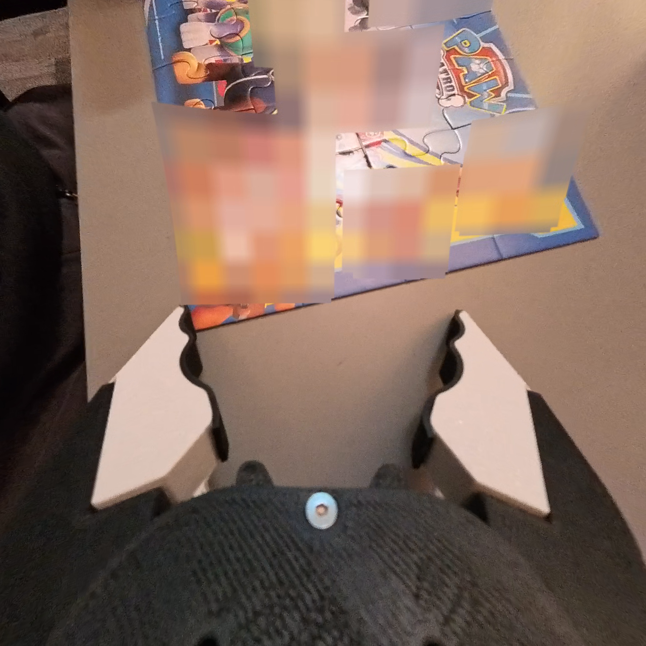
### Tell which is farther away: pixel (x=46, y=167) or pixel (x=11, y=457).
pixel (x=46, y=167)

### How far back from the lens is pixel (x=123, y=432)?
2.6 in

### Depth of pixel (x=627, y=607) from the viewer?
1.7 in

